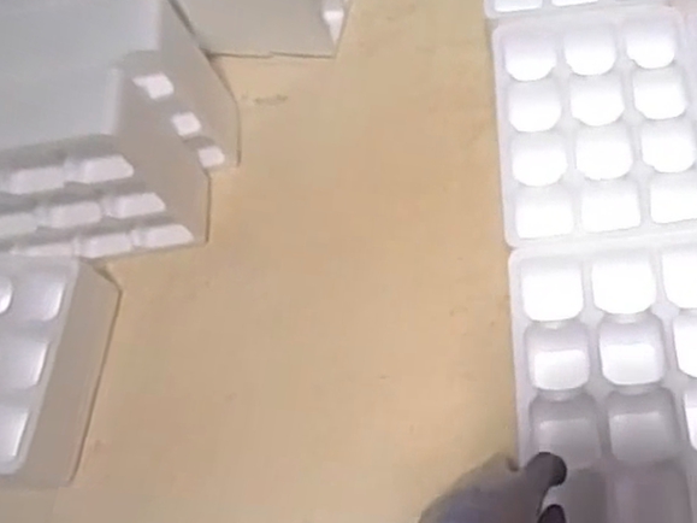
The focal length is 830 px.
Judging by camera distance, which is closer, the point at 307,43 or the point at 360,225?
the point at 360,225

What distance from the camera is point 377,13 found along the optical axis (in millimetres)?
942

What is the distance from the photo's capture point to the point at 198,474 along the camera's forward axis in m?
0.748

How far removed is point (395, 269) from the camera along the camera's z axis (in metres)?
0.789

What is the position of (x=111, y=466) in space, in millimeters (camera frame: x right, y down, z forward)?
(-195, 175, 776)

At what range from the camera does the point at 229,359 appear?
2.608 feet

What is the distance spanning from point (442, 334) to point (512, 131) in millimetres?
194

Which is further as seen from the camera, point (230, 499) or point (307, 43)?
point (307, 43)

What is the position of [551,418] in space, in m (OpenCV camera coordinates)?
(0.168, 0.129, 0.668)

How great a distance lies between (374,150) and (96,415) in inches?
13.90

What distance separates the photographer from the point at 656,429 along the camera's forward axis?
0.644 metres

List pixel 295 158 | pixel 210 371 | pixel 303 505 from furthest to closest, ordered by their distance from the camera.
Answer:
1. pixel 295 158
2. pixel 210 371
3. pixel 303 505

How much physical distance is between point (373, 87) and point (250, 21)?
0.147m

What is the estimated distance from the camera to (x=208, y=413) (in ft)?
2.548

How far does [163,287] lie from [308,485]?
249 millimetres

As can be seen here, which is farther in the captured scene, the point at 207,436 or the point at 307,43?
the point at 307,43

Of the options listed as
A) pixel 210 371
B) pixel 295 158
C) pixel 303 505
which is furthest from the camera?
pixel 295 158

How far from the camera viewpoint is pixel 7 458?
727 millimetres

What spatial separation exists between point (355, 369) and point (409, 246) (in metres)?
0.127

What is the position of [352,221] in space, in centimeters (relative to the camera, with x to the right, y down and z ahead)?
(0.7, -4.0, 82.7)

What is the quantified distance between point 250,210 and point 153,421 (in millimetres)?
217

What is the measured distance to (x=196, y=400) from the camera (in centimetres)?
78.5

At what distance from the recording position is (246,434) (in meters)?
0.755
